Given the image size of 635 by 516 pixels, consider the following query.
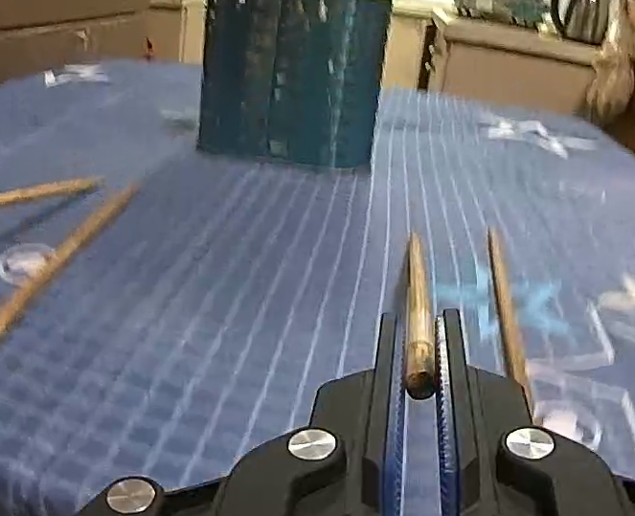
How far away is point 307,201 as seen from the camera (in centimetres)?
39.4

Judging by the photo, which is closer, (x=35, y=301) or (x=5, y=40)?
(x=35, y=301)

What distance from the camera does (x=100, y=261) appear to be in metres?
0.290

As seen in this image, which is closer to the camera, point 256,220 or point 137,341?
point 137,341

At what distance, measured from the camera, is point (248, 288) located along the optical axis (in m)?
0.282

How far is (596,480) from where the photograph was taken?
0.063 m

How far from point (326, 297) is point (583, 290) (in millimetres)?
143

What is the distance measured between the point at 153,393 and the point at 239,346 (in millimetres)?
46

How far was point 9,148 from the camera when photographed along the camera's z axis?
433 millimetres

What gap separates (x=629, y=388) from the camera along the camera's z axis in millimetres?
221

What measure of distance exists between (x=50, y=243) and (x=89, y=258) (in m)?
0.031

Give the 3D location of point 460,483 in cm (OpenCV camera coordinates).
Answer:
(1.7, 3.0, 7.2)

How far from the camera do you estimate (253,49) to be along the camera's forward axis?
0.423 metres

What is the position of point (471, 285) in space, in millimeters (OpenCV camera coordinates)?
(80, 15, 302)

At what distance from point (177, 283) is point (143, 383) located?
0.253 ft

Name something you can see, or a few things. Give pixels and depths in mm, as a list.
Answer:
- bench (246,316): 260 mm
- far-edge holder (290,77): 424 mm

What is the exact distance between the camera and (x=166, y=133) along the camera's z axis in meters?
0.508

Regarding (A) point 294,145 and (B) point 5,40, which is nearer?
(A) point 294,145
